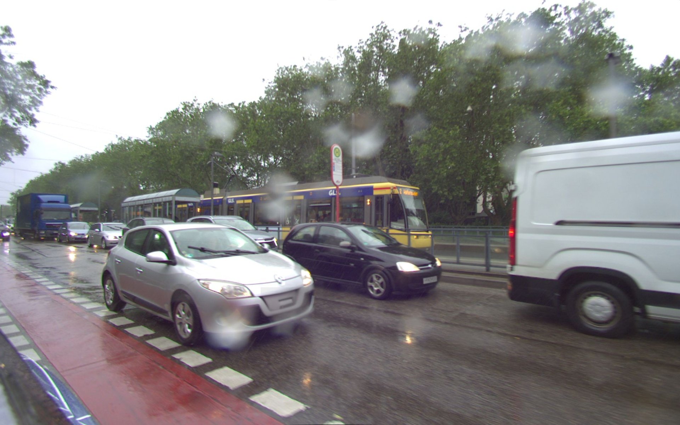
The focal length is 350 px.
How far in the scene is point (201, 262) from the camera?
5.68 metres

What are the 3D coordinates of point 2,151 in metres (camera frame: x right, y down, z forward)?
(-29.25, -5.12, 31.11)

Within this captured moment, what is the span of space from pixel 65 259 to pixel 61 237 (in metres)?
12.6

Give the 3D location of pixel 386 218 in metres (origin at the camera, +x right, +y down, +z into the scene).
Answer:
(2.21, 0.30, 15.16)

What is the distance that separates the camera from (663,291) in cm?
393

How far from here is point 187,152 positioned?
5284 centimetres

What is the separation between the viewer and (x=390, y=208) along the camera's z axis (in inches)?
637

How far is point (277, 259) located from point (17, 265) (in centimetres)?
1357

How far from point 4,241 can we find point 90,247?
53.5 feet

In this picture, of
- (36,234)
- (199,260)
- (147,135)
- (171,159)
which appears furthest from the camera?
(147,135)

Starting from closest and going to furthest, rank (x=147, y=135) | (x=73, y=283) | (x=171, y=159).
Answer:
(x=73, y=283)
(x=171, y=159)
(x=147, y=135)

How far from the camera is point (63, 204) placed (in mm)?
30171

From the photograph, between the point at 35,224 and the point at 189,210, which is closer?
the point at 189,210

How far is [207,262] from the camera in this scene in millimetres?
5720

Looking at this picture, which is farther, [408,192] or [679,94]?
[408,192]

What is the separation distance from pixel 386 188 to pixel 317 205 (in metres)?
3.75

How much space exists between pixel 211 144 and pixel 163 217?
29.0 meters

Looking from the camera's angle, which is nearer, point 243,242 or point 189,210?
point 243,242

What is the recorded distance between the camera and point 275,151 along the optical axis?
39.2 metres

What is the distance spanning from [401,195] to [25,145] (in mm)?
37264

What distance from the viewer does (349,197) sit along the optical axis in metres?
15.0

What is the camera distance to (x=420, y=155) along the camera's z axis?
98.7ft

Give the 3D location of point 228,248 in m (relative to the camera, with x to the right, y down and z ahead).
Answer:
(-1.86, 0.63, 6.19)
